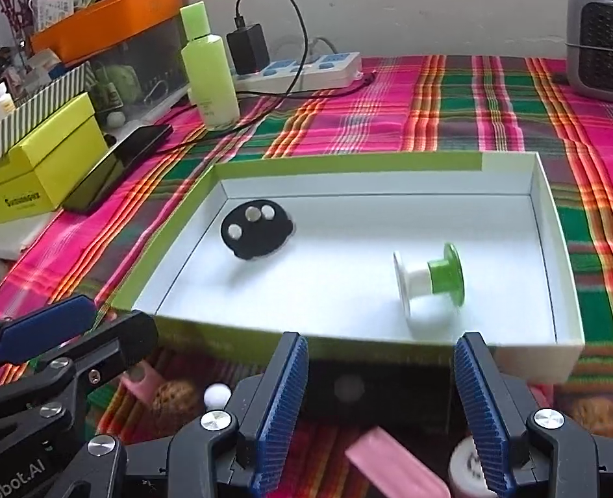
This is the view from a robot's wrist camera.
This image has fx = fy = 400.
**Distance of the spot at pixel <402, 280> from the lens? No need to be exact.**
Approx. 21 cm

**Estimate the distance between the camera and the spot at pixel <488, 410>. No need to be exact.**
Approx. 8 cm

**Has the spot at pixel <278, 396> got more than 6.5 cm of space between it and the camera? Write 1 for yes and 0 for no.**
1

